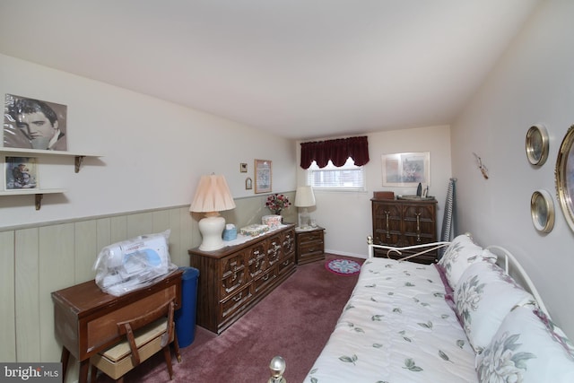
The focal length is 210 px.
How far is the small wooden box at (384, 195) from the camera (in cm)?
356.0
